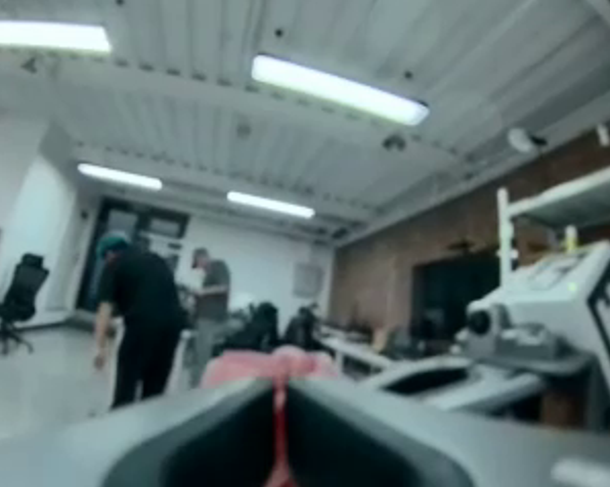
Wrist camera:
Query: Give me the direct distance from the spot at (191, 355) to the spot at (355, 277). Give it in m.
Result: It's about 2.67 meters.
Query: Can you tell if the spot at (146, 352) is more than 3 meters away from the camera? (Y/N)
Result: N
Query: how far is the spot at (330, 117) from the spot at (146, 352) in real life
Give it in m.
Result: They're about 2.37 meters apart.
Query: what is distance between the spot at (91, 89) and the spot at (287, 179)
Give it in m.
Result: That's roughly 2.54 meters.
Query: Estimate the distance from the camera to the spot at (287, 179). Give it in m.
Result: The camera is 4.00 meters from the spot at (287, 179).
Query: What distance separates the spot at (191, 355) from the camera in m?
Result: Roughly 2.81 meters from the viewpoint.
